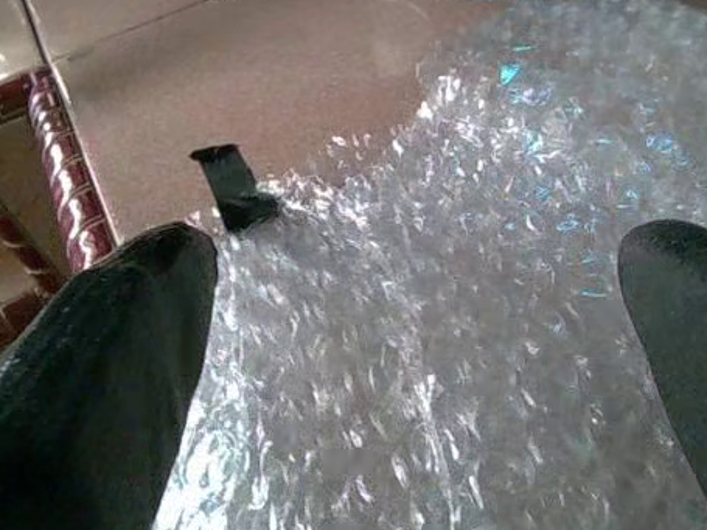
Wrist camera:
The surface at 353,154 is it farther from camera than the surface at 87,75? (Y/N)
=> N
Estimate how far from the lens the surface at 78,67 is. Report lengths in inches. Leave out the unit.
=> 11
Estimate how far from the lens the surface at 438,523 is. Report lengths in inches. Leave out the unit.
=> 4
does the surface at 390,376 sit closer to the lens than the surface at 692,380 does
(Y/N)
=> N
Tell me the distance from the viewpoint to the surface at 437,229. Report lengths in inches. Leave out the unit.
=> 5
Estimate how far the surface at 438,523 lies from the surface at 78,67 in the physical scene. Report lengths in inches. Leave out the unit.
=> 11
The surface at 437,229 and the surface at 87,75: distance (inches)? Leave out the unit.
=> 8
